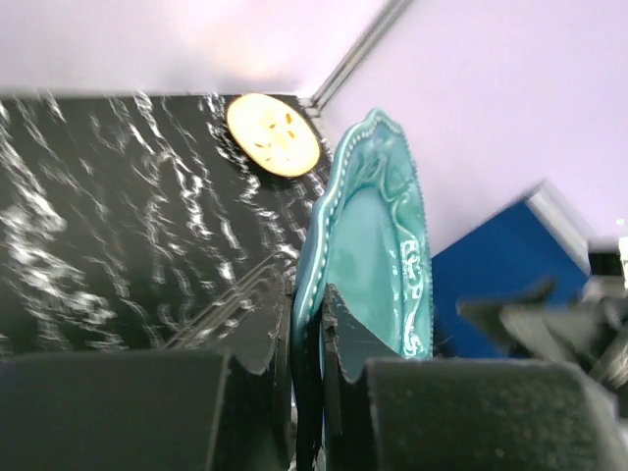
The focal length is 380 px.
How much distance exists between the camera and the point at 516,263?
26.47 inches

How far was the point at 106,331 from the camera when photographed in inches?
17.82

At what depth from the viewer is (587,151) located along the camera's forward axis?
637 millimetres

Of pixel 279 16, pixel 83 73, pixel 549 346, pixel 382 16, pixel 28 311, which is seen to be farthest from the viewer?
pixel 382 16

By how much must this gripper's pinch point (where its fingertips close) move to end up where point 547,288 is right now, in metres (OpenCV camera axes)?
(0.259, 0.036, 0.272)

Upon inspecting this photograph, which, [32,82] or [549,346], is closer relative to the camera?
[549,346]

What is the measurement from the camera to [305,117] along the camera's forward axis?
2.944 ft

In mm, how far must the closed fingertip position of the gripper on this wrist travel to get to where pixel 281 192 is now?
589

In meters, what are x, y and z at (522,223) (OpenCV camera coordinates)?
(0.353, -0.027, 0.649)

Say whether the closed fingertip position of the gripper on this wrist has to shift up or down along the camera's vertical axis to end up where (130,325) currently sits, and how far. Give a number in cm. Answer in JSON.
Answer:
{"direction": "down", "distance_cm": 8.7}

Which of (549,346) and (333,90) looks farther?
(333,90)

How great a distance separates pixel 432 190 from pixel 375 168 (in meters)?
0.68

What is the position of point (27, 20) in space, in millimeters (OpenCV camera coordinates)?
(-343, -261, 453)

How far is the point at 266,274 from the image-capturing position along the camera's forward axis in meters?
0.62

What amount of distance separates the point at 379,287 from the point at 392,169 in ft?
0.22

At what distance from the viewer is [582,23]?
59.9 cm

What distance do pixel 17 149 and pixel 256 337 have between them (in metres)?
0.57

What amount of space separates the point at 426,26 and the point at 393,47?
0.258ft

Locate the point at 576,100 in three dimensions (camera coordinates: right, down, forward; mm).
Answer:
(434, -230, 629)

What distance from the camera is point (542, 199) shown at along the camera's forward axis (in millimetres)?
664

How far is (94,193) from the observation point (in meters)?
0.52

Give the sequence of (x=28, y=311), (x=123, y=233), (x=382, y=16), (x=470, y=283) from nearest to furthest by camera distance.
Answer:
(x=28, y=311) → (x=123, y=233) → (x=470, y=283) → (x=382, y=16)

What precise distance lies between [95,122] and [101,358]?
653 mm

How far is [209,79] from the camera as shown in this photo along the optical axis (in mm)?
711

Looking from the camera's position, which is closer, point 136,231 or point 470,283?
point 136,231

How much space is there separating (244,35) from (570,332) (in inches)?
25.34

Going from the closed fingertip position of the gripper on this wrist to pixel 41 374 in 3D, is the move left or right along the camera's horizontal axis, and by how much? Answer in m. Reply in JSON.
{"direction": "left", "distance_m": 0.022}
